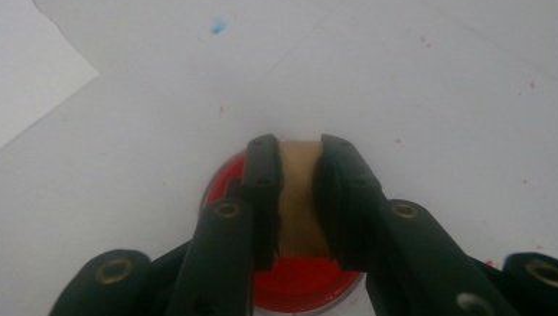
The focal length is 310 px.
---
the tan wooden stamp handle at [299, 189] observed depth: 98 mm
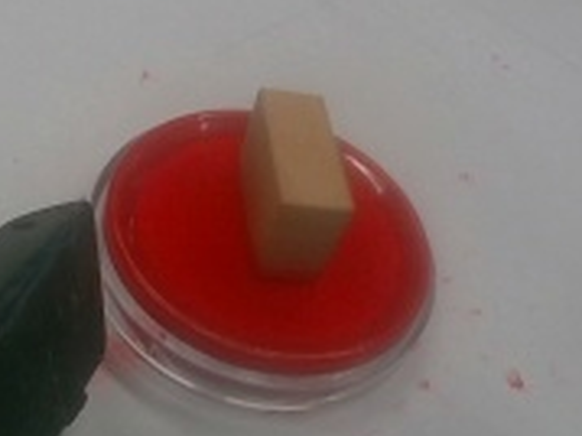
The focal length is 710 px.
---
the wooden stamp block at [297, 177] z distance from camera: 137 mm
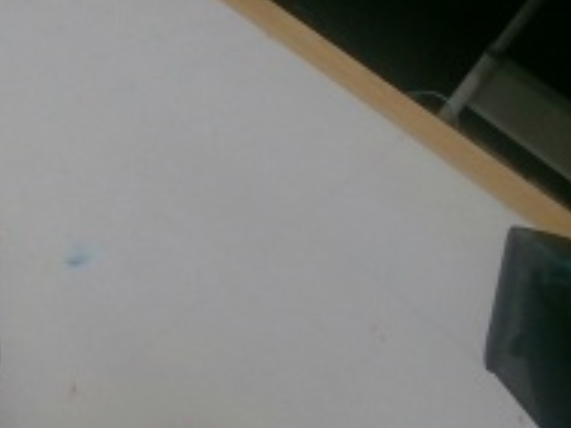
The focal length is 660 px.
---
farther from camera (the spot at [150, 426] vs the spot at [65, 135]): the spot at [65, 135]
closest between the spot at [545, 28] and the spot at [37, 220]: the spot at [37, 220]
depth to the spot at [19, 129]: 293 mm
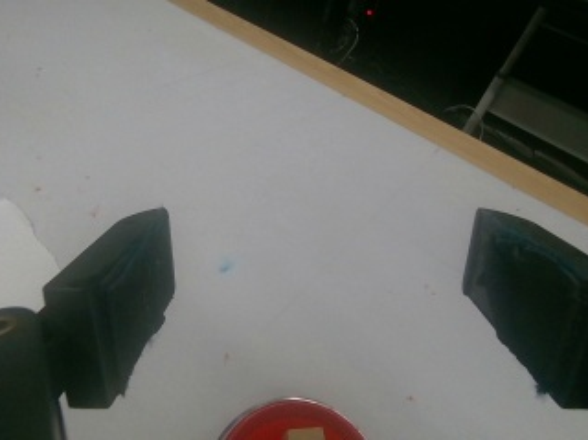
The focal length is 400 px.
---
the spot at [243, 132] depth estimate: 356 mm
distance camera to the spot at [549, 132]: 1462 mm
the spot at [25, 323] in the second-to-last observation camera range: 222 mm
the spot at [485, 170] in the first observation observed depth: 178 mm
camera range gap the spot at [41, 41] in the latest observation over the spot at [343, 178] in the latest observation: 56 mm
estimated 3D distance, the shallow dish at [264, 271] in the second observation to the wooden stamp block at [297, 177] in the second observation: 23 mm
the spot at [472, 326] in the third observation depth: 338 mm
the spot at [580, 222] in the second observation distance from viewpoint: 221 mm
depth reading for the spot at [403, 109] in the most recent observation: 492 mm
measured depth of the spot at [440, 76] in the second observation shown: 256 mm
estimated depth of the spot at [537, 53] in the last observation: 1370 mm
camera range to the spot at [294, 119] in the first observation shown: 177 mm
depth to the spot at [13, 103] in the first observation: 162 mm
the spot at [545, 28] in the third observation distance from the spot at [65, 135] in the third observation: 1497 mm
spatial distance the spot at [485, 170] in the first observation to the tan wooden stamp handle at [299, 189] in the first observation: 136 mm
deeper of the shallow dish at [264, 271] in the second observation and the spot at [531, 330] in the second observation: the spot at [531, 330] in the second observation
